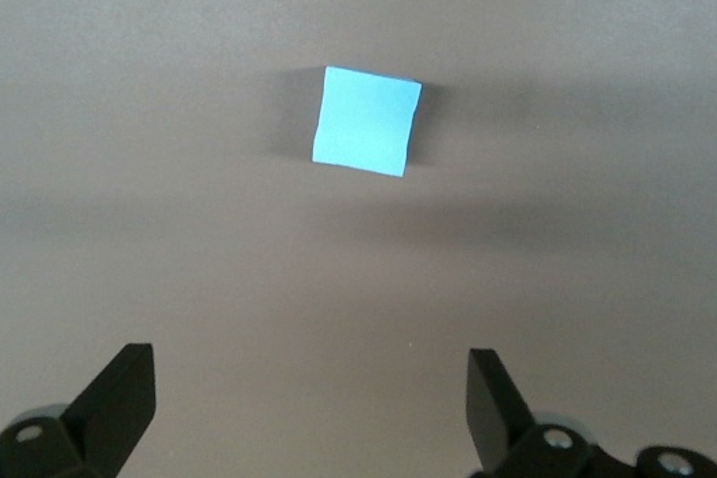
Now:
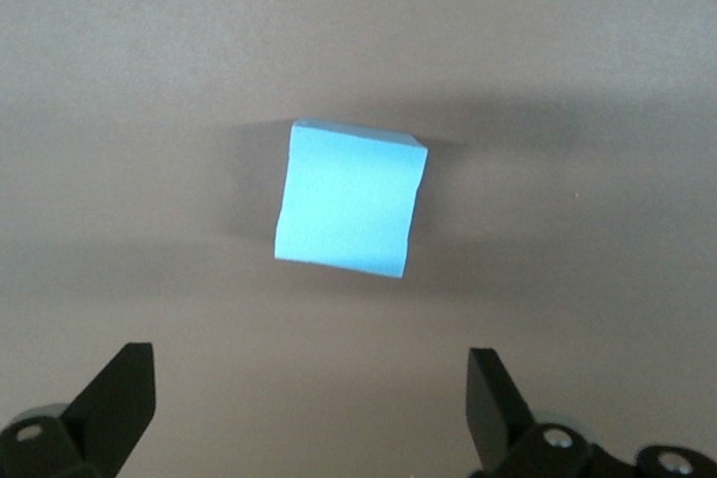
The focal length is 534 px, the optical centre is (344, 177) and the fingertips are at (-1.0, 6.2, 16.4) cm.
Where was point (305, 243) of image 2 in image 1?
[333, 150]
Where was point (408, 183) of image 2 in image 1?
[408, 108]
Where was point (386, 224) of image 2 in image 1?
[392, 138]
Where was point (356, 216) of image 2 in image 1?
[370, 131]
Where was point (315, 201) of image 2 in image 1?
[341, 120]
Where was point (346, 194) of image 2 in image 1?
[364, 116]
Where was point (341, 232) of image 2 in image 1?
[359, 143]
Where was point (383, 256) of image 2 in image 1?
[389, 160]
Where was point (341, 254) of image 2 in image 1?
[358, 159]
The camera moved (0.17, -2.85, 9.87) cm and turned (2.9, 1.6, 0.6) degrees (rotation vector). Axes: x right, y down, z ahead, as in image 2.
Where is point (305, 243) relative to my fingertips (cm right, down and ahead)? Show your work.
Same point in image 1: (333, 150)
Lens distortion: small
With the camera's turn undone = (333, 150) rotated by (-2.9, -1.6, -0.6) degrees = (318, 177)
Shift in y = 177 - 243 = -66 px
Pixels from centre = 177 - 177 = 0 px
Depth = (focal length * move down - pixels from centre * move ahead) / shift = (534 * (-2.85) - 0 * 9.87) / (-66) = (-1521.9 - 0) / (-66) = -1521.9 / (-66) = 23.1 cm
Right of the camera = (x - centre x) * depth / focal length = (305 - 344) * 23.1 / 534 = -1.7 cm
Down from the camera = (y - centre y) * depth / focal length = (243 - 177) * 23.1 / 534 = 2.9 cm
Offset = (right, down, depth) - fingertips = (-1.7, 2.9, 23.1) - (-1.0, 6.2, 16.4) = (-0.7, -3.3, 6.7) cm
Is that point where the fingertips would close? no
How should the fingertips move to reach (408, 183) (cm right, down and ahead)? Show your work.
Same point in image 1: (408, 108)
Lens distortion: small
With the camera's turn undone = (408, 108) rotated by (-2.9, -1.6, -0.6) degrees = (392, 135)
Shift in y = 135 - 183 = -48 px
Pixels from centre = 135 - 177 = -42 px
Depth = (focal length * move down - pixels from centre * move ahead) / shift = (534 * (-2.85) - (-42) * 9.87) / (-48) = (-1521.9 - (-414.54)) / (-48) = -1107.36 / (-48) = 23.1 cm
Right of the camera = (x - centre x) * depth / focal length = (408 - 344) * 23.1 / 534 = 2.8 cm
Down from the camera = (y - centre y) * depth / focal length = (183 - 177) * 23.1 / 534 = 0.3 cm
Offset = (right, down, depth) - fingertips = (2.8, 0.3, 23.1) - (-1.0, 6.2, 16.4) = (3.8, -5.9, 6.7) cm
Is that point where the fingertips would close? no
